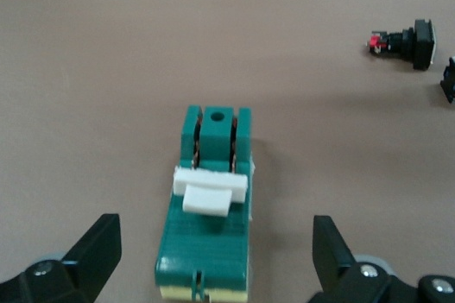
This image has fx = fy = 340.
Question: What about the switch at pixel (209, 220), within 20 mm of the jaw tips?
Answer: yes

